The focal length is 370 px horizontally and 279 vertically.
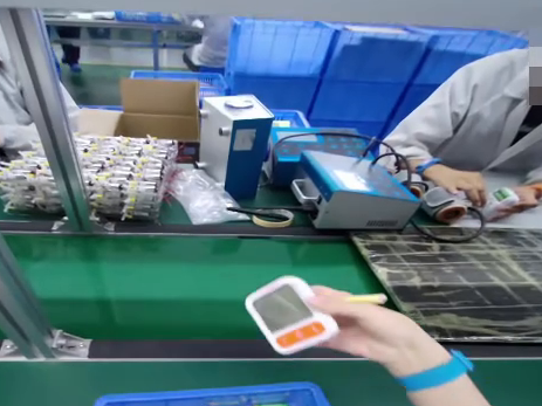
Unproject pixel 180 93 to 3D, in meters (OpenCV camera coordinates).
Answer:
(-0.349, -0.518, 1.536)

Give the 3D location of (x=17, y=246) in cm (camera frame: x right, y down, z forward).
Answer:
(-56.6, 11.4, 74.1)

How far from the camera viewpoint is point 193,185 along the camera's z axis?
841 millimetres

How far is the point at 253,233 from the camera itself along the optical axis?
771mm

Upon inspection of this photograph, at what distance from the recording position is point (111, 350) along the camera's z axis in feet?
1.38

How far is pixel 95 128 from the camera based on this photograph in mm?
1490

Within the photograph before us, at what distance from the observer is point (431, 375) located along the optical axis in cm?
31.3

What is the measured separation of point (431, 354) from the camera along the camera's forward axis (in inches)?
12.49

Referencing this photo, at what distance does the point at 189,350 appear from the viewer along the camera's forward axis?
1.472ft

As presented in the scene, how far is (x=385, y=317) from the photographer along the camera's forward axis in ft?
1.05

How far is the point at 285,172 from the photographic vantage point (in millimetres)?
960
